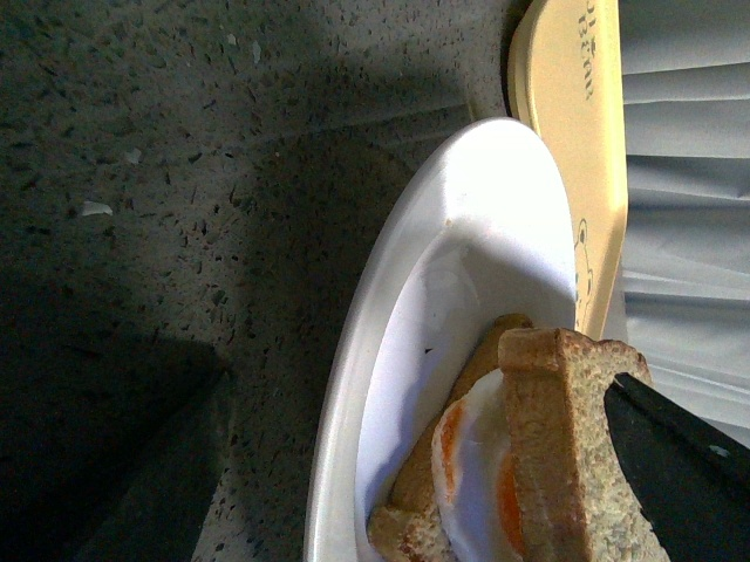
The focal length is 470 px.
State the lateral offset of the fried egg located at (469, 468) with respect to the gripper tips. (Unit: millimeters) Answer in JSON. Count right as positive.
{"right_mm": 22}
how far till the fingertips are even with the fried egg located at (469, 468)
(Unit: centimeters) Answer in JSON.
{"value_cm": 2.4}
